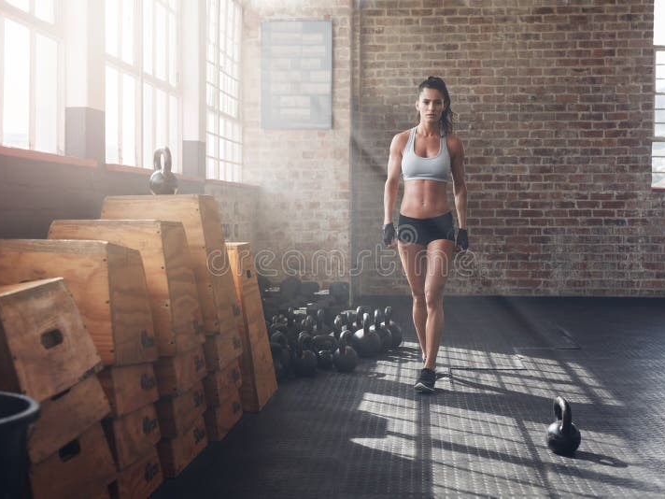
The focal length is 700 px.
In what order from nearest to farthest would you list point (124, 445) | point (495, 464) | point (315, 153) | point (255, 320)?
point (124, 445)
point (495, 464)
point (255, 320)
point (315, 153)

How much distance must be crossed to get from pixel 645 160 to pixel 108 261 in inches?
300

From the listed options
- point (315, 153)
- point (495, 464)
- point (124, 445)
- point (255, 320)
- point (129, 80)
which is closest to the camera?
point (124, 445)

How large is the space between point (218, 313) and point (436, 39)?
6342 millimetres

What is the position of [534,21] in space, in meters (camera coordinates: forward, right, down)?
(8.43, 2.45, -2.77)

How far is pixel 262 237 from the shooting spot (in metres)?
7.58

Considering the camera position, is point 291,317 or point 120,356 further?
point 291,317

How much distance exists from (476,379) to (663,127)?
18.6 feet

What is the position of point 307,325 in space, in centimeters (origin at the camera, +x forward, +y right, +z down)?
(499, -18, 54)

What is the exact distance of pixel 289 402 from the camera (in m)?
3.83

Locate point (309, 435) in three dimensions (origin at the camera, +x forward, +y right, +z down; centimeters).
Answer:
(322, -10, 86)

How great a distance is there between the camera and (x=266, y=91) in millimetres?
7634

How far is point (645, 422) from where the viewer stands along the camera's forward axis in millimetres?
3400

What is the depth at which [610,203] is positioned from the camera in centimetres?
844

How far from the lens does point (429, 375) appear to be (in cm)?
405

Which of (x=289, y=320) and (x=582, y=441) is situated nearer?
(x=582, y=441)

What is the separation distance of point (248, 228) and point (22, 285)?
508cm

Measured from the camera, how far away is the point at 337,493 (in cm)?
252

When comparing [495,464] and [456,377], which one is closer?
[495,464]

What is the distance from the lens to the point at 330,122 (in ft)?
24.8

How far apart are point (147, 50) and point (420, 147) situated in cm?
216

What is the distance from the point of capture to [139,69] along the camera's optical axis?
187 inches

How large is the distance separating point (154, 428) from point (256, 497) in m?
0.45
